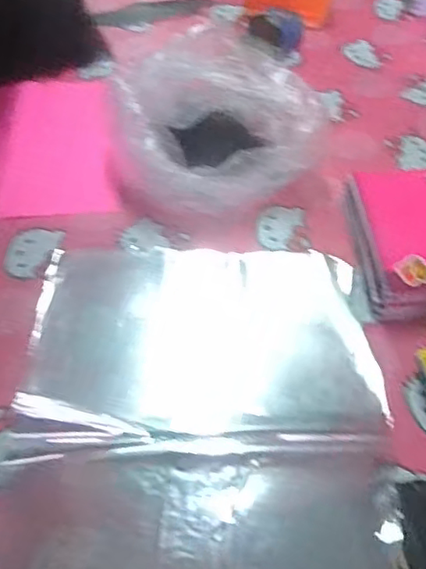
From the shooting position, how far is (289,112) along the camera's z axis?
0.800m

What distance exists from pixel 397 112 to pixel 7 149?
0.617m

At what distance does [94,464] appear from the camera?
0.664 m

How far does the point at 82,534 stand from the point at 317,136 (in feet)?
1.765

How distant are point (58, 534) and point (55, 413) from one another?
0.429 ft

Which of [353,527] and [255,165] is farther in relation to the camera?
[255,165]

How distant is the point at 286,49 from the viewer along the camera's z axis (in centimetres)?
106.2

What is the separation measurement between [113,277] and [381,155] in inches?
17.66

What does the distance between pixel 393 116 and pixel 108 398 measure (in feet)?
2.080

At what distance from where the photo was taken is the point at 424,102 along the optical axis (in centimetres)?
100.8

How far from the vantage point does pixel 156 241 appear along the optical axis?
2.768ft

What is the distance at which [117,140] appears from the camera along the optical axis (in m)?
0.828

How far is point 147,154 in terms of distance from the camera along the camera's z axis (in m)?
0.825

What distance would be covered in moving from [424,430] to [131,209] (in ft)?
1.544

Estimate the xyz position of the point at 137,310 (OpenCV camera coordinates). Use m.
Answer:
(-0.092, 0.029, 0.794)

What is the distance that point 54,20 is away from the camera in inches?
47.75

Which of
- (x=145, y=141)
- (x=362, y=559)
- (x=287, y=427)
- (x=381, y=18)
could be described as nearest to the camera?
(x=362, y=559)

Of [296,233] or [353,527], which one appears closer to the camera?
[353,527]

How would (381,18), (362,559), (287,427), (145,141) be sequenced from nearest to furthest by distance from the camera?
(362,559) < (287,427) < (145,141) < (381,18)

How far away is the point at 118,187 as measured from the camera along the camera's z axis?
86.0 centimetres

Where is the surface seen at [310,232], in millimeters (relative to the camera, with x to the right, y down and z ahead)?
(136, -74, 840)

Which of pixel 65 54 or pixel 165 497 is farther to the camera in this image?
pixel 65 54

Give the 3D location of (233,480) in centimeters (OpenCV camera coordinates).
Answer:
(2.4, 19.7, 65.6)
